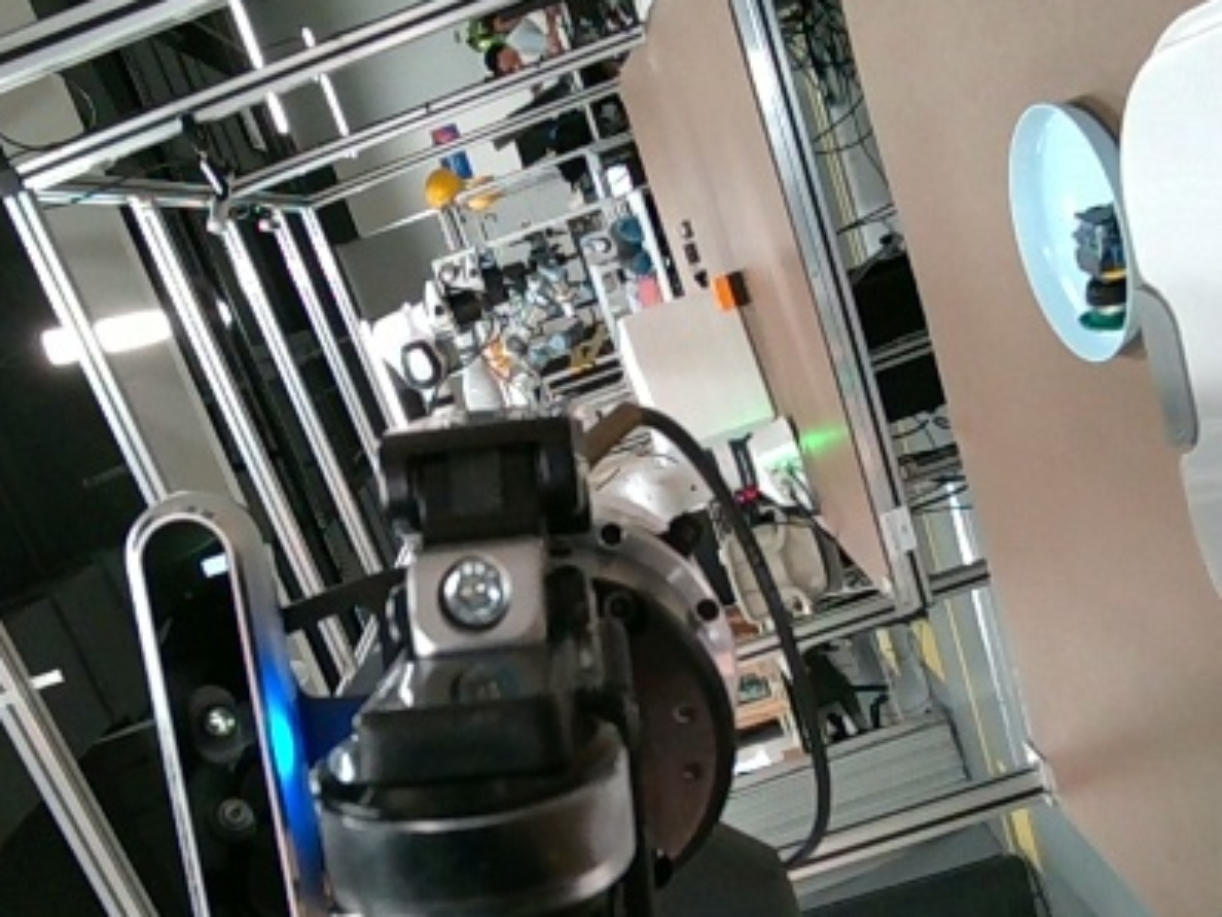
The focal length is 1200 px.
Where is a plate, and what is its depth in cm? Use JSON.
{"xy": [1059, 152], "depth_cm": 81.0}
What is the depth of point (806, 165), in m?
1.919
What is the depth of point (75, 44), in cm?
121.6
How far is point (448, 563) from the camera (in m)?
0.166
